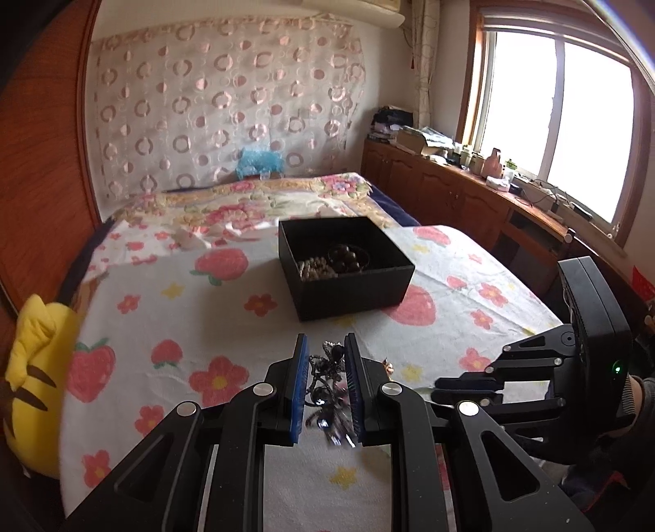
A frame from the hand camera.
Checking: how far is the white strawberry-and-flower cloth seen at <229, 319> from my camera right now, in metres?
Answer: Maybe 0.246 metres.
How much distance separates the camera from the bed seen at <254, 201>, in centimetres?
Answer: It's about 115.7 centimetres away.
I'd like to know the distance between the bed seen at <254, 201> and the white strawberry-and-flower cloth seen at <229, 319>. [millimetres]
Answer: I get 1036 millimetres.
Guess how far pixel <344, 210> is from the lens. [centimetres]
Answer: That's 116.5 centimetres.
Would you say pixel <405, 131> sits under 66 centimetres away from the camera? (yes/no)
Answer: no
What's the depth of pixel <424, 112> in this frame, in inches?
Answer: It's 66.3 inches away.
